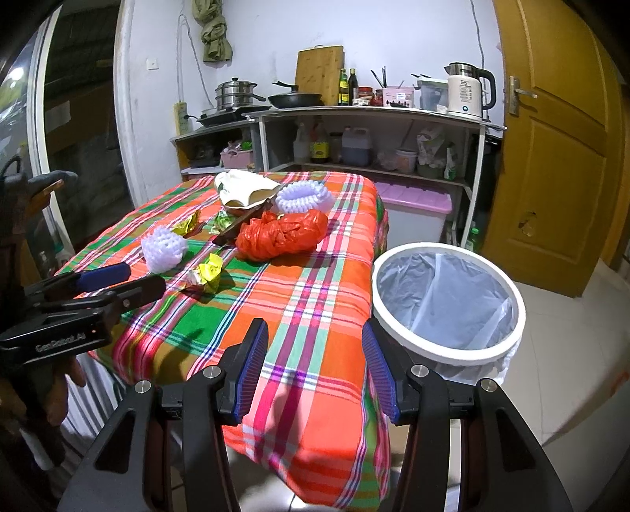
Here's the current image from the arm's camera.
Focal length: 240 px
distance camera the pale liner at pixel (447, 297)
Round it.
16 in
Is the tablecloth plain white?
No, it isn't.
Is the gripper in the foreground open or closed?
The gripper is open, with its two jaws apart.
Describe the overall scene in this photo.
A table with a colourful plaid cloth holds crumpled wrappers, a red plastic bundle and other loose items, with a lined white bin beside it. Behind it, metal shelving holds cookware, bottles, containers and an electric kettle. A brown door stands on the right, and black gripper parts fill the foreground.
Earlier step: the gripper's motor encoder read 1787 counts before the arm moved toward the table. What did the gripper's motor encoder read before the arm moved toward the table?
It read 1787 counts.
